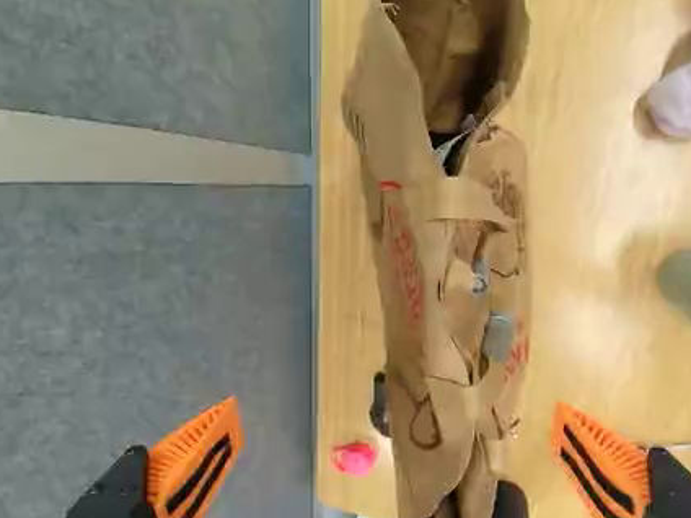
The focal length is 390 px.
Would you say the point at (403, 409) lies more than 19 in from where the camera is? no
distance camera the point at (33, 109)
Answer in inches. about 11.0 in
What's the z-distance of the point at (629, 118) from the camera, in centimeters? about 41.2 cm
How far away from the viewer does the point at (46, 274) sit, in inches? about 11.3 in
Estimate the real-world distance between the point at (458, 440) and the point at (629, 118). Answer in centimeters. about 40.2 cm
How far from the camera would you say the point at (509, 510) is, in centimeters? about 46.4 cm
